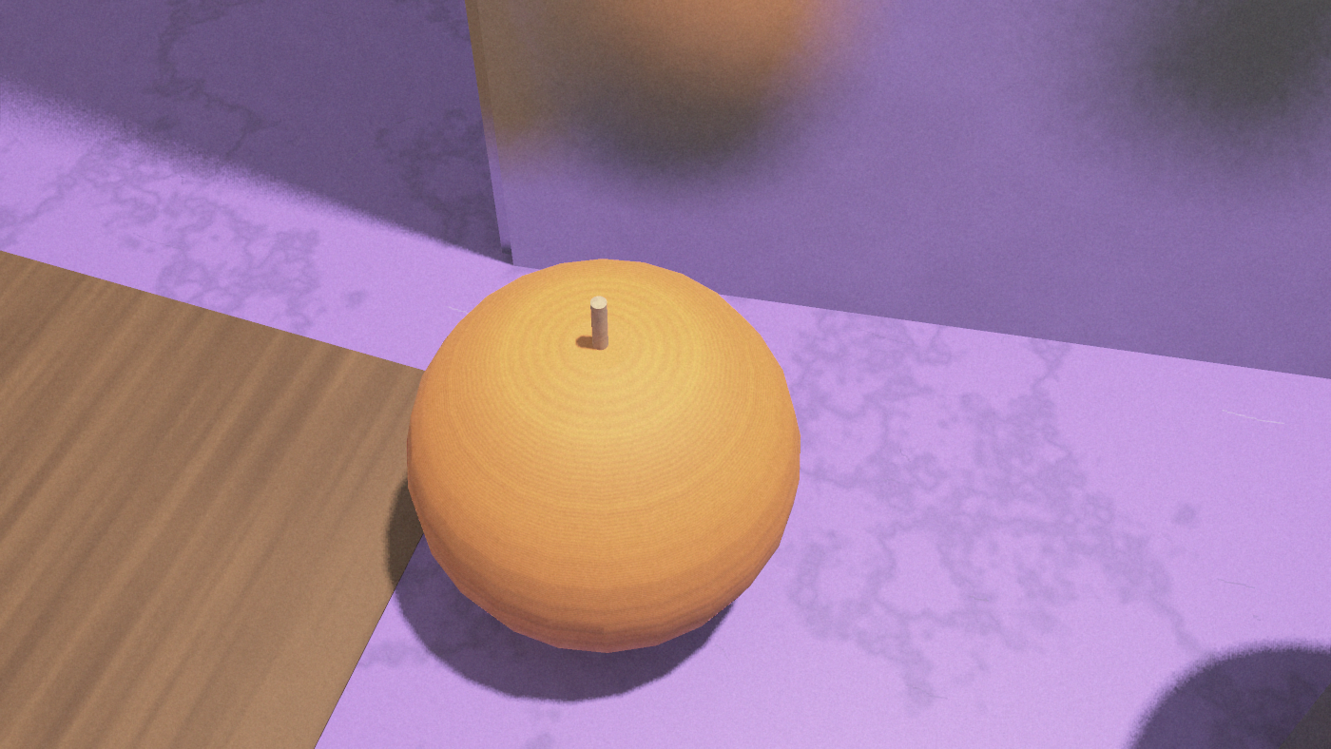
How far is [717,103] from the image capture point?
21.6cm

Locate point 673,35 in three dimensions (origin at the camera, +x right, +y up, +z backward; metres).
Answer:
(0.002, 0.063, -0.205)

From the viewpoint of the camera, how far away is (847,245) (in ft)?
0.793

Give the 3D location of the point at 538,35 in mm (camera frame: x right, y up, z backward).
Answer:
(-24, 65, -210)

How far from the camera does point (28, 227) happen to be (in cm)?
27.0

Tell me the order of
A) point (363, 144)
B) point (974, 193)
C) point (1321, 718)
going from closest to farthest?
1. point (1321, 718)
2. point (974, 193)
3. point (363, 144)

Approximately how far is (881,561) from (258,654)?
0.403 ft

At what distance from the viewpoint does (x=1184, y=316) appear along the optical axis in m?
0.242

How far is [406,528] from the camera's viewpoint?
0.223 meters

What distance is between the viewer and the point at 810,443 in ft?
0.781

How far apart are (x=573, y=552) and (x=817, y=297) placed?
113 millimetres

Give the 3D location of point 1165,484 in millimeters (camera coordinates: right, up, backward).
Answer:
(107, -23, -234)

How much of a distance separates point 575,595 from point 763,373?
0.156ft

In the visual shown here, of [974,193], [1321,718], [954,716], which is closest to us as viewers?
[1321,718]

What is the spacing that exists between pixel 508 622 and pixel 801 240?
0.109m

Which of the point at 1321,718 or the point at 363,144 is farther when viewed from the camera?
the point at 363,144

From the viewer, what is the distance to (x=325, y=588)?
0.707 ft

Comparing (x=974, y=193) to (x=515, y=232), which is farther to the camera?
(x=515, y=232)

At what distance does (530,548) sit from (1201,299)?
0.524 feet

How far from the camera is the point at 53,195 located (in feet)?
0.908

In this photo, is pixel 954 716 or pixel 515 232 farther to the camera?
pixel 515 232

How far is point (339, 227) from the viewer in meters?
0.272

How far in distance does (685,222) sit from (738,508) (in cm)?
9.1
